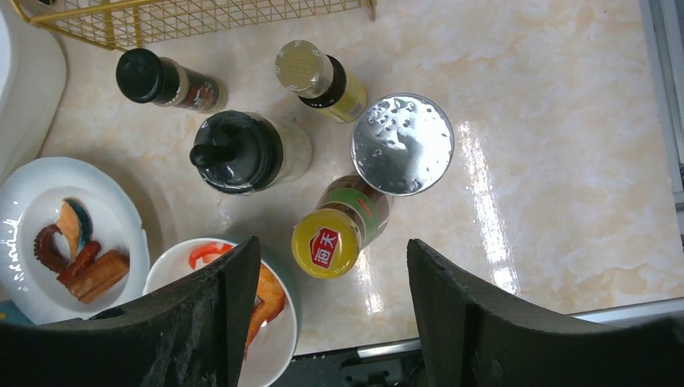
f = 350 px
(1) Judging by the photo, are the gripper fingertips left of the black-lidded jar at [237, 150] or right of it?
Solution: Right.
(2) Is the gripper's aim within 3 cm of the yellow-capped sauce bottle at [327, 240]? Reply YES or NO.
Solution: YES.
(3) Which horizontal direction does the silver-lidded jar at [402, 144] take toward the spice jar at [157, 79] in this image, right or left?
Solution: Left.
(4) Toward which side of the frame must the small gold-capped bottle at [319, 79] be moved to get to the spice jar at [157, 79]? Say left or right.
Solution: Left.
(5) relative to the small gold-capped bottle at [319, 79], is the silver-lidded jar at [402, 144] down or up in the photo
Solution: Down.
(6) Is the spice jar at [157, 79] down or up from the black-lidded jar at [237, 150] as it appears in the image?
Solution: Up.
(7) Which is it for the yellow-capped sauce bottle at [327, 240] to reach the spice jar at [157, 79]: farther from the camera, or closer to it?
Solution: Farther.
